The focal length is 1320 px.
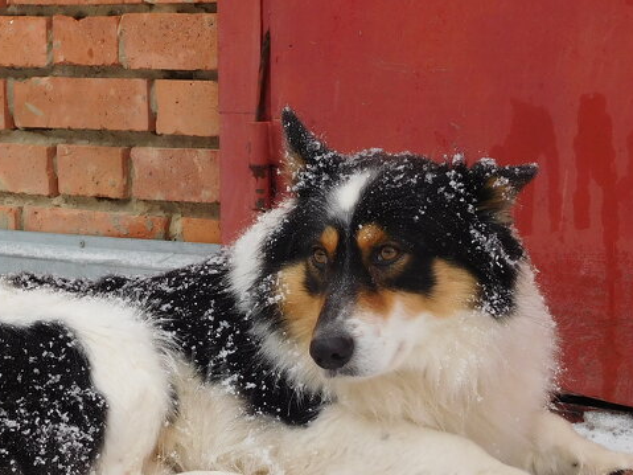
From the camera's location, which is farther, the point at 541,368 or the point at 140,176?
the point at 140,176

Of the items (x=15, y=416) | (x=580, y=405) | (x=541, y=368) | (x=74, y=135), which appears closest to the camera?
(x=15, y=416)

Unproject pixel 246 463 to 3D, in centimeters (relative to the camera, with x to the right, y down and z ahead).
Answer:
(-17, 54, 316)

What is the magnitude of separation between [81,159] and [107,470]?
193 centimetres

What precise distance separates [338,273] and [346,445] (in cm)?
42

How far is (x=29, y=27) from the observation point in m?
4.66

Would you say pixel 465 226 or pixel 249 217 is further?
pixel 249 217

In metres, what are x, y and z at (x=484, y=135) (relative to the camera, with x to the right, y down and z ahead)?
(0.49, -0.29, 3.88)

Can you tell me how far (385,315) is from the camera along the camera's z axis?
116 inches

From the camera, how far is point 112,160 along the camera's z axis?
4.60m

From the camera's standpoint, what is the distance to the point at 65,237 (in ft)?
15.5

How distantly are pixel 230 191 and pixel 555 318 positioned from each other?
3.68 ft

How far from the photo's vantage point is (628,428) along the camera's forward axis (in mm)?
3790

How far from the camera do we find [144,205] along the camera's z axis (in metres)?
4.60

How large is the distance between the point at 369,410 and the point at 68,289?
82 cm

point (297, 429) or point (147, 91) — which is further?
point (147, 91)

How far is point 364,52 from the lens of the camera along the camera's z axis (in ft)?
13.4

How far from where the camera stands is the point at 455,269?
3075mm

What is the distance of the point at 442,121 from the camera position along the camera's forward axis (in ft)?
13.0

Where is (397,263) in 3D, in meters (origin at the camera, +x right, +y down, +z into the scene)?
(0.18, 0.06, 3.01)

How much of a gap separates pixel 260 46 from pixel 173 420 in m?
1.48

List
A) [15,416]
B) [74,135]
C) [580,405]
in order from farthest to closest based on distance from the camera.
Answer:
[74,135], [580,405], [15,416]

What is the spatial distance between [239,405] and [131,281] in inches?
20.4
